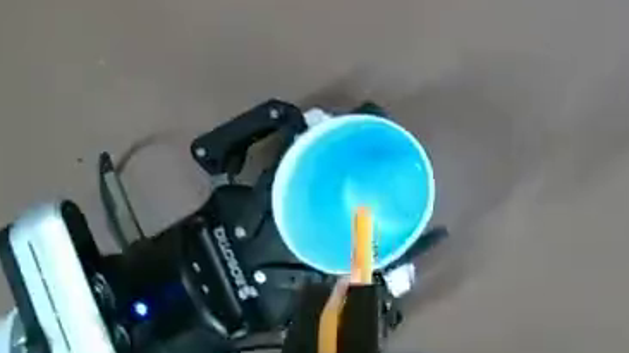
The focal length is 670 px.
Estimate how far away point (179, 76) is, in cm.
44.4
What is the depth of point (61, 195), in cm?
46.5
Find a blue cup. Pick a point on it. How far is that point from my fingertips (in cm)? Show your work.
Where the fingertips would meet: pixel (344, 312), depth: about 15.6 cm
Blue cup: pixel (353, 161), depth: about 32.7 cm
Ahead = object depth - fingertip depth = 32.7 - 15.6 = 17.1 cm
Right of the fingertips: about -0.5 cm
Down from the fingertips: about -1.4 cm
Straight-line distance = sqrt(ahead^2 + right^2 + down^2) = sqrt(17.1^2 + (-0.5)^2 + (-1.4)^2) = 17.2 cm
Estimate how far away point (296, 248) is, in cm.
31.4
